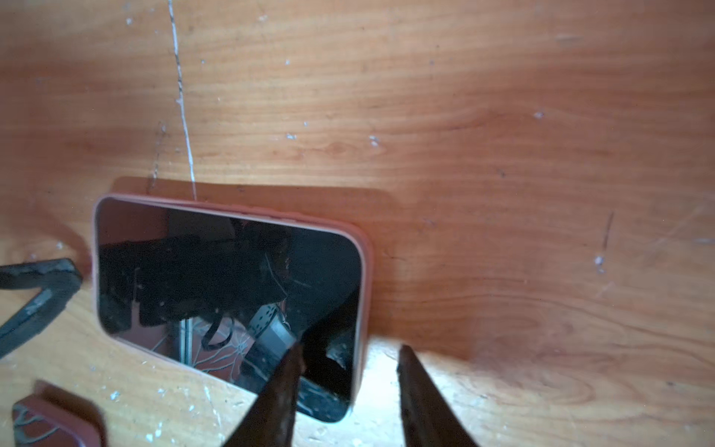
Give me the side offset to the phone seen at 219,284, measured from the fingertips. -> 5.7 centimetres to the left to line up with the phone seen at 219,284.
In this camera frame, is the phone seen at 219,284 above or below where the gripper is pointing, i.e. should it move up or down? -> Shift up, then it points at the phone seen at 219,284.
How far does the camera sit from the phone seen at 219,284? -> Depth: 11.3 centimetres.
